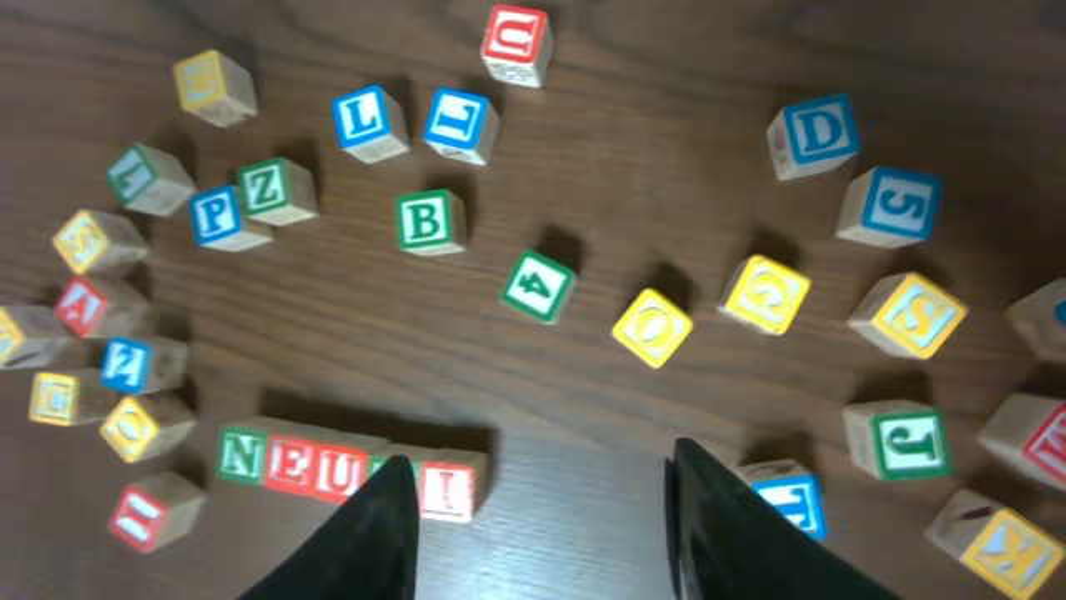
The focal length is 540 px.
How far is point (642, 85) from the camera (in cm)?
30.6
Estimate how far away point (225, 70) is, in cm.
32.3
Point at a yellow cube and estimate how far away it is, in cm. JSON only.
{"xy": [653, 327], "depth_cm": 26.8}
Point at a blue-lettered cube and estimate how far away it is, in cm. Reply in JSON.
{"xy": [368, 115], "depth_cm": 30.1}
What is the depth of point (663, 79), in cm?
30.4
